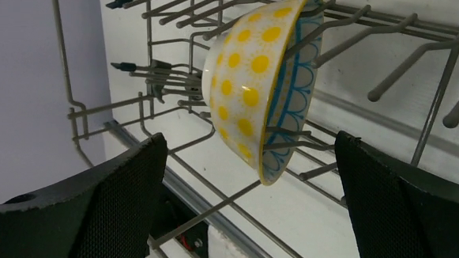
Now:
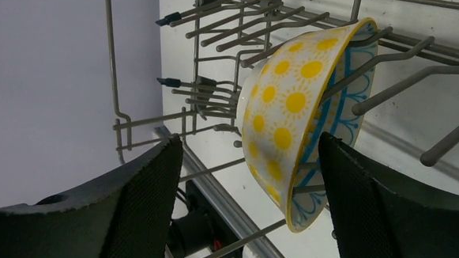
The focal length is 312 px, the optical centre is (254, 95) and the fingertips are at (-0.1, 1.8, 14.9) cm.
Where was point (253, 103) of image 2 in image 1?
[219, 70]
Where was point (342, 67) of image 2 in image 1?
[293, 38]
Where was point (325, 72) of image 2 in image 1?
[284, 35]
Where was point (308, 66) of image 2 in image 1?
[268, 32]
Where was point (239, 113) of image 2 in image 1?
[205, 84]
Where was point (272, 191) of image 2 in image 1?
[244, 150]
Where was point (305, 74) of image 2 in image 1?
[266, 39]
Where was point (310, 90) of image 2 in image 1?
[272, 52]
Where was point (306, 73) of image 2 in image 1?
[267, 37]
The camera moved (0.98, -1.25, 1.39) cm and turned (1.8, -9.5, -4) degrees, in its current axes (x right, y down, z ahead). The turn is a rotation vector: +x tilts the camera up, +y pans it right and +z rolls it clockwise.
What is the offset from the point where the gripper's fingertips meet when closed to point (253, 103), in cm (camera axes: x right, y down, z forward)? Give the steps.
Same point in image 1: (219, 70)
Lens distortion: small
Corrected for the turn = (219, 70) rotated by (-1.8, 9.5, 4) degrees = (272, 79)
Shift in y = 79 - 103 = -24 px
Pixels from centre = 79 - 95 = -16 px
Depth = (focal length × move down - pixels from centre × move ahead) / shift = (312 × (-1.25) - (-16) × 1.39) / (-24) = (-390 - (-22.24)) / (-24) = -367.76 / (-24) = 15.3 cm
Right of the camera = (x - centre x) × depth / focal length = (253 - 254) × 15.3 / 312 = 0.0 cm
Down from the camera = (y - centre y) × depth / focal length = (103 - 95) × 15.3 / 312 = 0.4 cm
From the fingertips = (right, down, depth) - fingertips = (0.0, 0.4, 15.3) - (-0.1, 1.8, 14.9) = (0.1, -1.4, 0.4) cm
If I closed now, would that point be between the fingertips? maybe
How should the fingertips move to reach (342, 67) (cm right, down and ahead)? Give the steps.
Same point in image 1: (293, 38)
Lens distortion: small
Corrected for the turn = (293, 38) rotated by (-1.8, 9.5, 4) degrees = (351, 51)
Shift in y = 51 - 67 = -16 px
Pixels from centre = 51 - 95 = -44 px
Depth = (focal length × move down - pixels from centre × move ahead) / shift = (312 × (-1.25) - (-44) × 1.39) / (-16) = (-390 - (-61.16)) / (-16) = -328.84 / (-16) = 20.6 cm
Right of the camera = (x - centre x) × depth / focal length = (342 - 254) × 20.6 / 312 = 5.8 cm
Down from the camera = (y - centre y) × depth / focal length = (67 - 95) × 20.6 / 312 = -1.8 cm
From the fingertips = (right, down, depth) - fingertips = (5.8, -1.8, 20.6) - (-0.1, 1.8, 14.9) = (5.9, -3.6, 5.7) cm
If I closed now, would that point be between the fingertips? no
